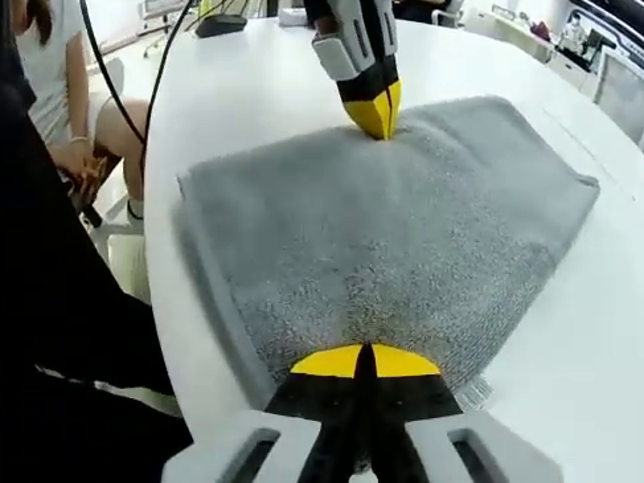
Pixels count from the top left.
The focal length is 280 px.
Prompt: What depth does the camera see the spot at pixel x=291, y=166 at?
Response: approx. 16.7 centimeters

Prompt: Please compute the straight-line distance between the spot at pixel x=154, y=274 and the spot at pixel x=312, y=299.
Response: approx. 9.4 centimeters

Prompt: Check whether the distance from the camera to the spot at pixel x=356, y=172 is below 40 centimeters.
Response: yes

